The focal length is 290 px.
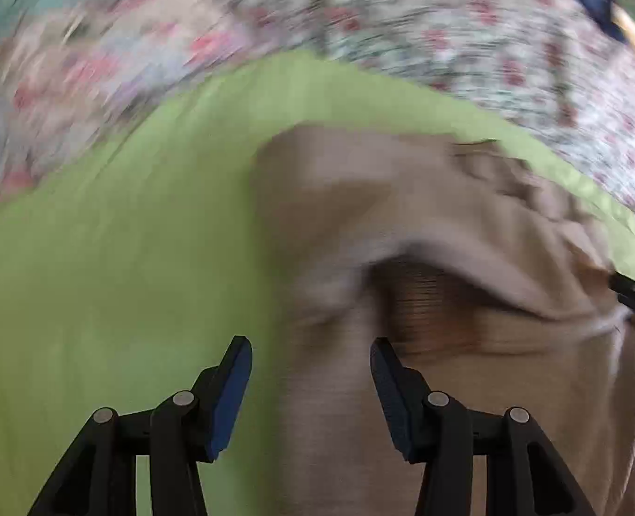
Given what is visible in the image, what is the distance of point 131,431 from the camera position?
59 millimetres

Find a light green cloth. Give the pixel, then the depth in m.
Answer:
(106, 282), 0.154 m

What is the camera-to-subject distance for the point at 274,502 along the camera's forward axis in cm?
9.8

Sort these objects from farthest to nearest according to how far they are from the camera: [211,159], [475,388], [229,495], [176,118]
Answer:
[176,118] > [211,159] > [475,388] > [229,495]

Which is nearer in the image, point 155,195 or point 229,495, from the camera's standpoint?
point 229,495

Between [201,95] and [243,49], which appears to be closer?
[201,95]

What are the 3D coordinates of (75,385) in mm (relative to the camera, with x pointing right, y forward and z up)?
(-136, 108, -71)

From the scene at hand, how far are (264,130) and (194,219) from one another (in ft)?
0.407

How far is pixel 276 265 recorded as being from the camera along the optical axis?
18.1cm

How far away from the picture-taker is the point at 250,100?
290 mm

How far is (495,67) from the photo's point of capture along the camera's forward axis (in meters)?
0.332

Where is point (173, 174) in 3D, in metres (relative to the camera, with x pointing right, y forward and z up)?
(-0.123, 0.220, 0.073)

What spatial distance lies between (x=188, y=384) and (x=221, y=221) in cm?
11.4

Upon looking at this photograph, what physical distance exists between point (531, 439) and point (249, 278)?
162 mm

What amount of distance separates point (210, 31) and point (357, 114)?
243mm

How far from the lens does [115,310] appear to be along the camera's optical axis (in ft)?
0.471

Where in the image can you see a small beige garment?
(410, 216)

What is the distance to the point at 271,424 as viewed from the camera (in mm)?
124

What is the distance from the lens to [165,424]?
59 millimetres
